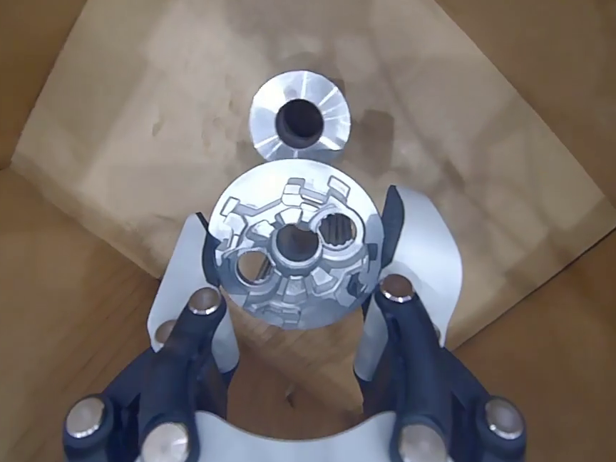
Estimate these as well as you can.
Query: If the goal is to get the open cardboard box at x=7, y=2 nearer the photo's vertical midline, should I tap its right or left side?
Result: Left.
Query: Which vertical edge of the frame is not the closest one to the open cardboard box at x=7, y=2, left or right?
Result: Right.
